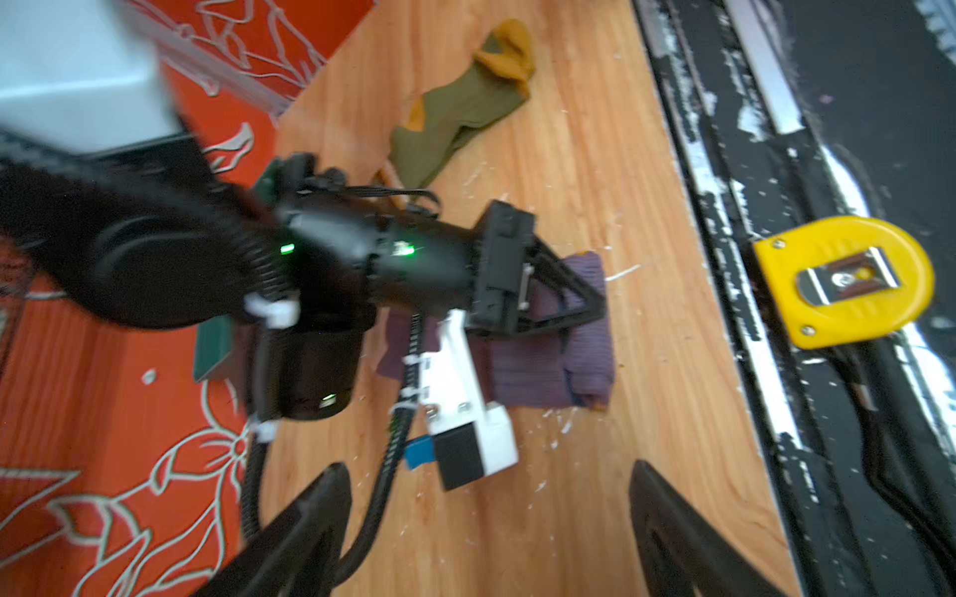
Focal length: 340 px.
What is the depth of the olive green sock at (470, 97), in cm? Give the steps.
True size ≈ 20.1 cm
Edges: (392, 165), (533, 44)
Apparent size = √((533 − 392)² + (165 − 44)²) = 186 px
Distance from the camera = focal length × true size ÷ apparent size = 340 × 20.1 ÷ 186 = 36.7 cm
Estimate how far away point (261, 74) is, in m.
0.733
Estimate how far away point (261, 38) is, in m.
0.665
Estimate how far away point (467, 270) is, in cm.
18.5
